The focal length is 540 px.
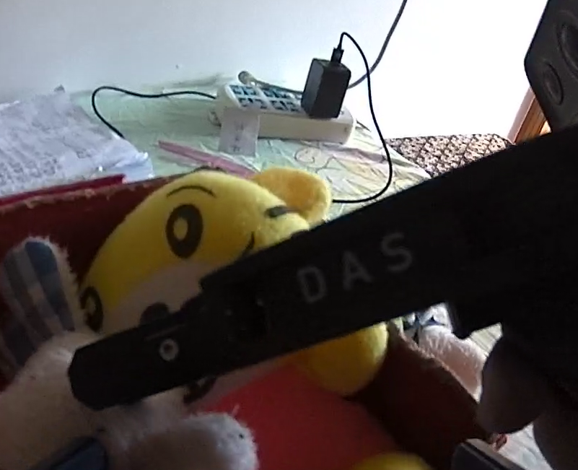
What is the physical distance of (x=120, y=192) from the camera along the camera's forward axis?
235 mm

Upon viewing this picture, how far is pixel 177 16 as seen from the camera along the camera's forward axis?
2.086 ft

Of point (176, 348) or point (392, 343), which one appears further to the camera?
point (392, 343)

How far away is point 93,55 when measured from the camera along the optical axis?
59.1 centimetres

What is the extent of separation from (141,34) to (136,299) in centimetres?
52.2

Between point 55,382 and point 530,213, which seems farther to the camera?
point 55,382

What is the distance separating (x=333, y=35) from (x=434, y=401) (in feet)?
2.44

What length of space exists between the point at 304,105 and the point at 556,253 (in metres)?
0.59

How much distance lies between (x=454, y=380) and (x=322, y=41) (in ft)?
2.38

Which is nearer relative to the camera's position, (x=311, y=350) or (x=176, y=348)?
(x=176, y=348)

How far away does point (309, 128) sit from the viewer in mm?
634

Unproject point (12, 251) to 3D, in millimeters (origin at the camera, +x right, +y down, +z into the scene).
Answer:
(-111, 4, 196)

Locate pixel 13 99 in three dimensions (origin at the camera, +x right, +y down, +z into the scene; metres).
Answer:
(-0.313, -0.166, 0.548)

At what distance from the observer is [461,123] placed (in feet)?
4.08

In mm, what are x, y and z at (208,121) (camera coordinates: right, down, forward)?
(-95, -136, 625)

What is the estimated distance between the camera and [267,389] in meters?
0.18

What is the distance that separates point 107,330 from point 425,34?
3.091 ft

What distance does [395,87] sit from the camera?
1.00 metres

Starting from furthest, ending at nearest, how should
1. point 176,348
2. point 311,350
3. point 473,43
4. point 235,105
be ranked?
point 473,43 → point 235,105 → point 311,350 → point 176,348

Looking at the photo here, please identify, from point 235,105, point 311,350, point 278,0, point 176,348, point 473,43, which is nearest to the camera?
point 176,348

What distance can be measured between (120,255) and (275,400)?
0.268 feet

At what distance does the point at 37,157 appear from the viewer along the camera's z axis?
1.440 feet

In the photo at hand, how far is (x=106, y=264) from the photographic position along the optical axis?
0.20m
